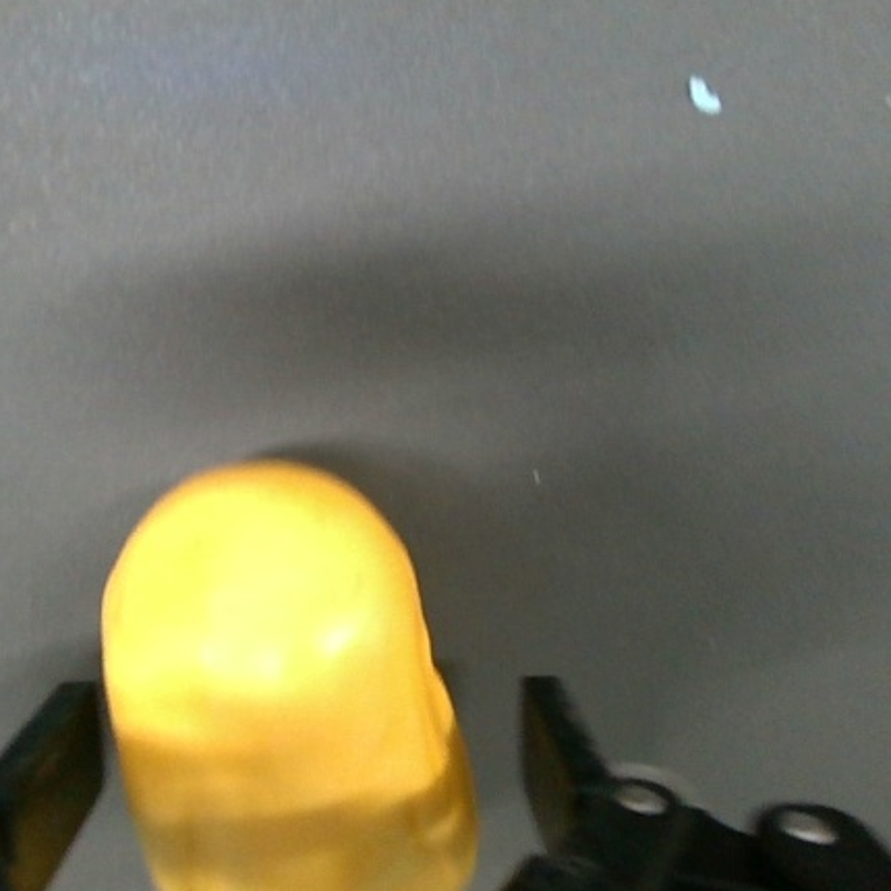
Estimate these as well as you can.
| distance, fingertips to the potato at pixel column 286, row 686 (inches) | 2.5 |
